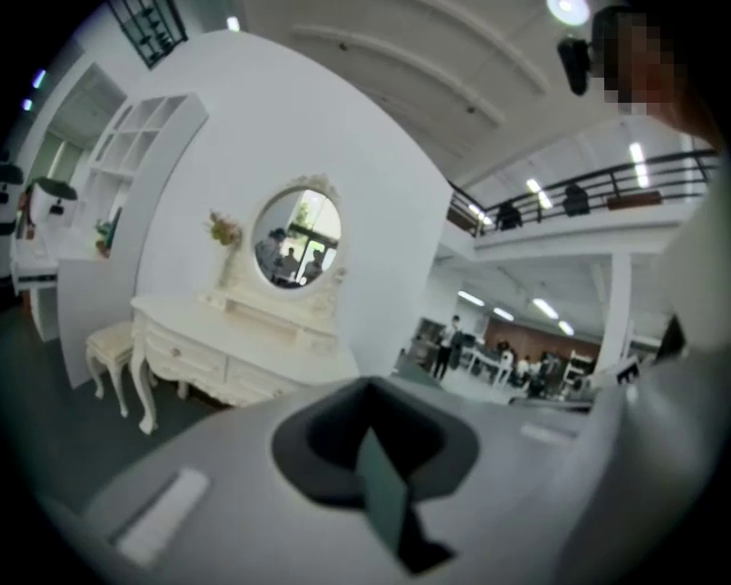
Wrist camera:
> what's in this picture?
A fisheye view of a bright two-level indoor space with an ornate cream vanity, oval mirror and stool against a white wall, people and desks in the background, and a dark gripper part up front.
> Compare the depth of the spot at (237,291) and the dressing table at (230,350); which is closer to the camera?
The dressing table at (230,350)
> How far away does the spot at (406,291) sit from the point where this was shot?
41.1 inches
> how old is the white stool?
Can't tell the stool's age from a photo.
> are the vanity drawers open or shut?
The drawers look shut.
